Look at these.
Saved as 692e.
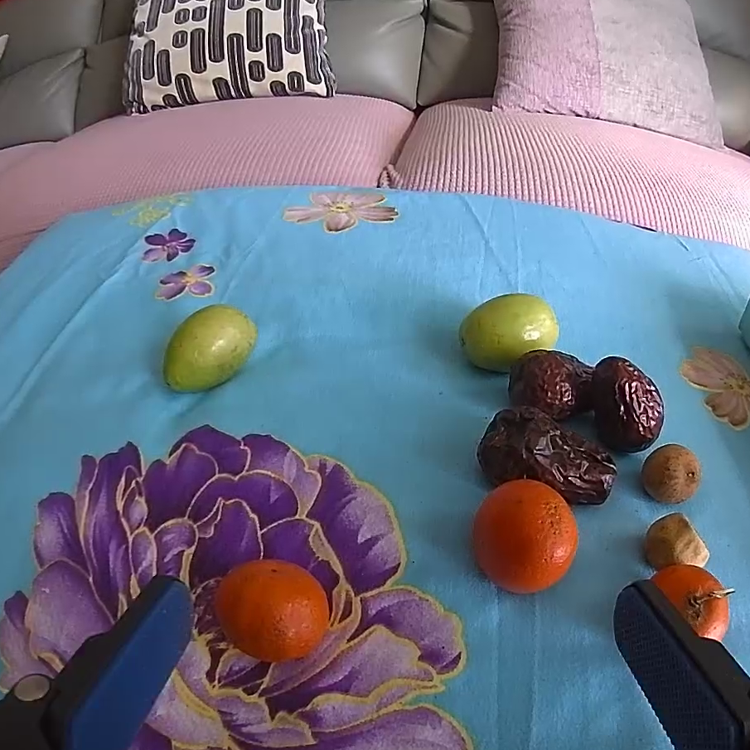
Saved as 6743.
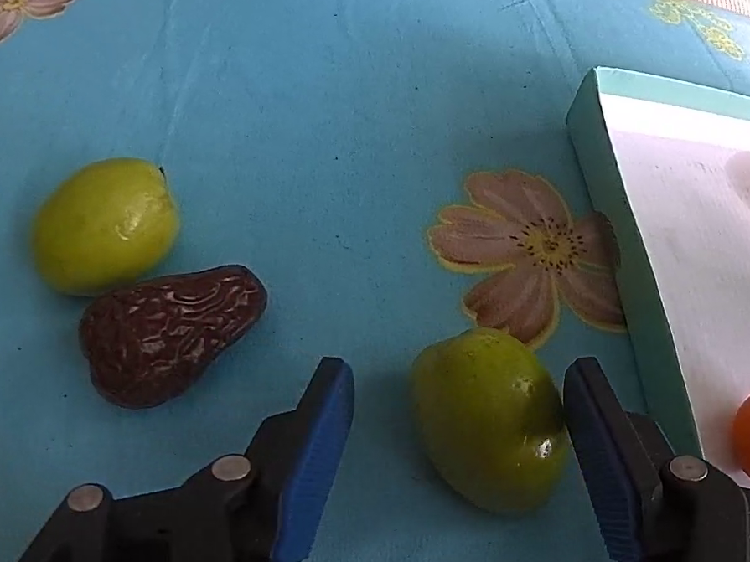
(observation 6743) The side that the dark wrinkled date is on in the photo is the left.
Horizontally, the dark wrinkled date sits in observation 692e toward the right.
